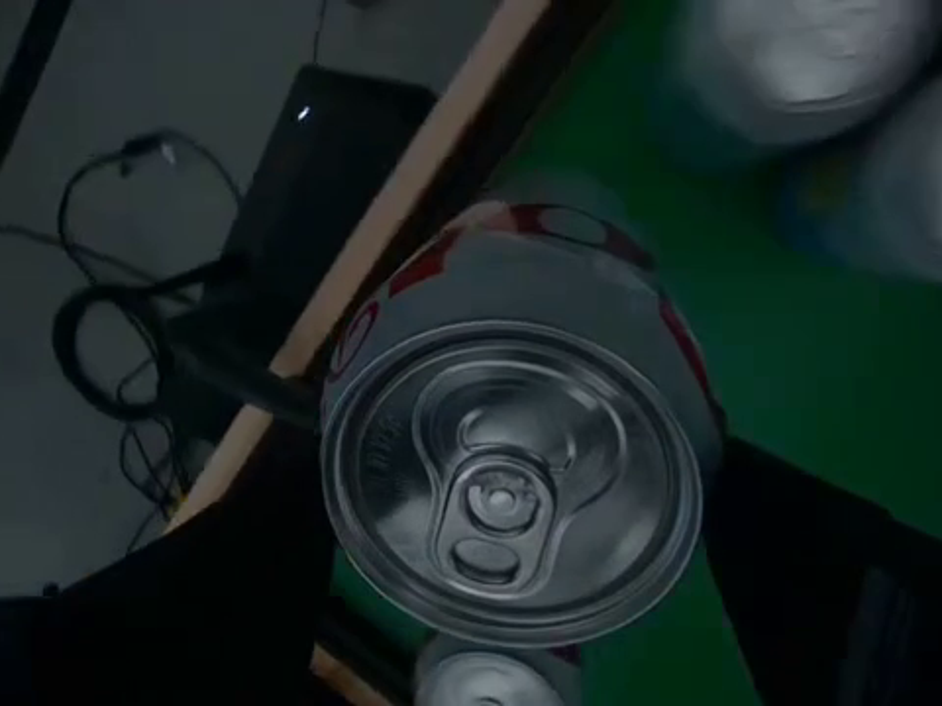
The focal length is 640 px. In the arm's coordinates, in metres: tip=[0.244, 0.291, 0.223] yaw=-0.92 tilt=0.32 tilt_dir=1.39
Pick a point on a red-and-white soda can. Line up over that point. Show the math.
Red-and-white soda can: pixel (509, 481)
Spot straight below the gripper: (503, 470)
Offset right in the image ≈ 0.003 m
Offset up in the image ≈ 0.002 m
Image right, in the arm's axes = (cos(yaw), sin(yaw)) = (cos(-0.92), sin(-0.92)) = (0.606, -0.796)
Image up, in the arm's axes = (-sin(yaw), cos(yaw)) = (0.796, 0.606)
Move = offset right × image right + offset up × image up = 0.003 × (0.606, -0.796) + 0.002 × (0.796, 0.606) = (0.003, -0.001) m
Target = tip + move = (0.244, 0.291) + (0.003, -0.001) = (0.247, 0.290) m
Length of the move = √(0.003² + (-0.001)²) = 0.003 m
Already lined up (within 0.02 m)? 0.003 < 0.02, so yes
